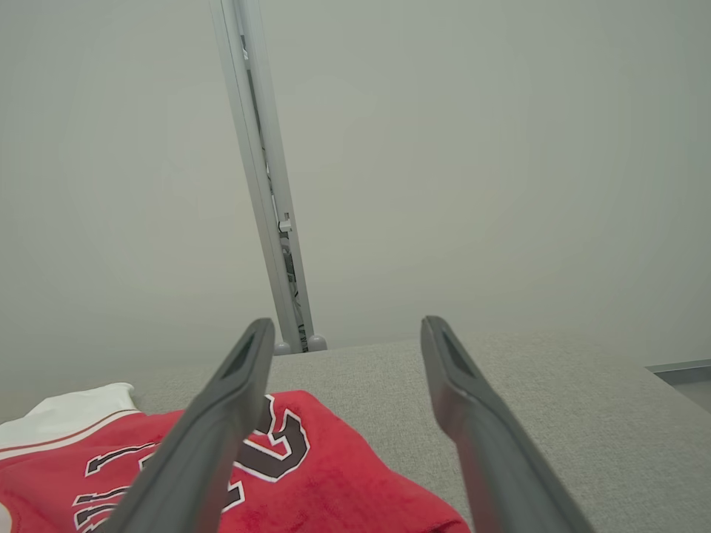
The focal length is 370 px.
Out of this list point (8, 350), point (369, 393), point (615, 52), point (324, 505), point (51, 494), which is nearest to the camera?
point (324, 505)

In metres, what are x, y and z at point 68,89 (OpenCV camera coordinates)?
(-0.470, -0.290, 0.592)

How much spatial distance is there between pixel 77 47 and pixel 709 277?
122.9 centimetres

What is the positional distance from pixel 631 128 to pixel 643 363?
1.630 ft

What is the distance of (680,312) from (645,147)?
14.15 inches

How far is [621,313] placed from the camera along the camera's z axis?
29.96 inches

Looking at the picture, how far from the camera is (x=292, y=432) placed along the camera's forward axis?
0.222 m

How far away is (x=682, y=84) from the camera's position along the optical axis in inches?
25.12

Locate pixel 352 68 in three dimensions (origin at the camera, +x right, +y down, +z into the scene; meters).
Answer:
(-0.007, -0.323, 0.621)

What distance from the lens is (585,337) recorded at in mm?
439

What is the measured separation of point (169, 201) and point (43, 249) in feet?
0.874

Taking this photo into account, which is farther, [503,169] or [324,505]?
[503,169]

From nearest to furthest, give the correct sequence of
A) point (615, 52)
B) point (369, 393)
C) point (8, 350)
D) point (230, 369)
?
point (230, 369), point (369, 393), point (615, 52), point (8, 350)

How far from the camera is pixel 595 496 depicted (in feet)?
0.729

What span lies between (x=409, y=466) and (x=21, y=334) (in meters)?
0.851

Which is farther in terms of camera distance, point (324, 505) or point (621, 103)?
point (621, 103)

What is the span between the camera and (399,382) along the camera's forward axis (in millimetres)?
363

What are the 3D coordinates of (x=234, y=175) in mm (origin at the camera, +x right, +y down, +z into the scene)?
(-213, -159, 648)

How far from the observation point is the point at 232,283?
2.301 feet

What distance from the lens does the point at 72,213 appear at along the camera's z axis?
0.645 m

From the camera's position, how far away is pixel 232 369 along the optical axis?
3.28 inches

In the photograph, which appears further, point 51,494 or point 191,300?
point 191,300

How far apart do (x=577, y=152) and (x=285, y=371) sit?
0.625 meters
